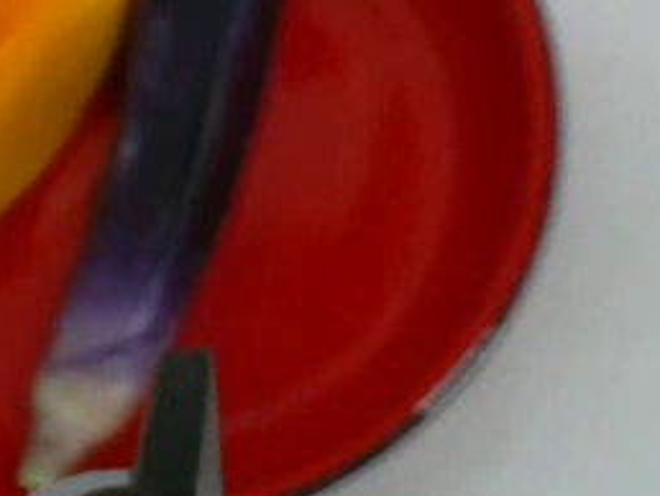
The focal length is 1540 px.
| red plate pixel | [379, 177] |
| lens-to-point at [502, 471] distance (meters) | 0.418 |
